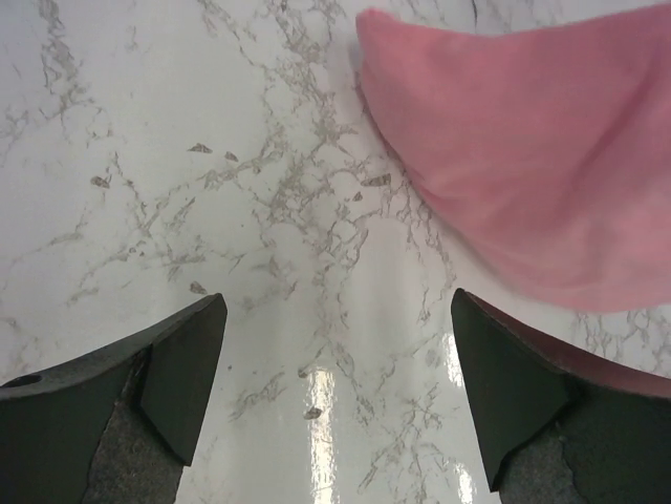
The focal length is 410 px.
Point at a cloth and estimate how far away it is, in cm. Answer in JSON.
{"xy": [529, 135], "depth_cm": 22.2}
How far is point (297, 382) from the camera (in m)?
0.253
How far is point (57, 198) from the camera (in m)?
0.232
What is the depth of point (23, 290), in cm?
21.6
